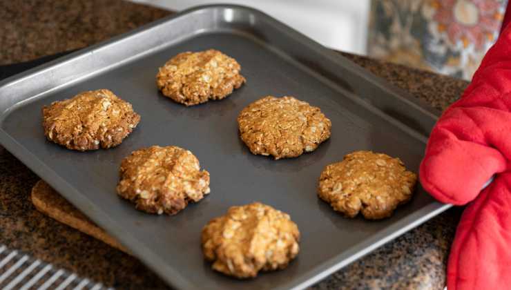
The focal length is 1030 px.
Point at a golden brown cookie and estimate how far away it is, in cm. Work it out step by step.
Location: (367, 184)
Endpoints: (317, 186), (415, 183)
Apparent size = sqrt((415 - 317)^2 + (186 - 183)^2) = 98 px
Real size: about 7.3 cm
Distance = focal length * real size / apparent size = 1030 * 7.3 / 98 = 76.7 cm
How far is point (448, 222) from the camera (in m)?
0.77
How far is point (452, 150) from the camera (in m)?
0.73
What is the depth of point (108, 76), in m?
0.92
